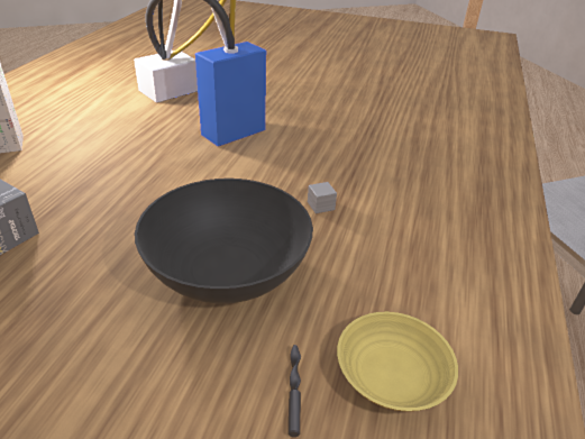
| distance between the bowl seen at (398, 362) and the block seen at (321, 198) | 26.0 cm. |
| distance between the spot at (520, 103) and the spot at (399, 236) | 55.2 cm. |
| distance between the spot at (271, 263) and the spot at (369, 358) | 16.8 cm. |
| distance between the spot at (309, 52) and the spot at (279, 215) | 73.2 cm. |
| distant one of the spot at (369, 358), the block seen at (321, 198) | The block seen at (321, 198). |
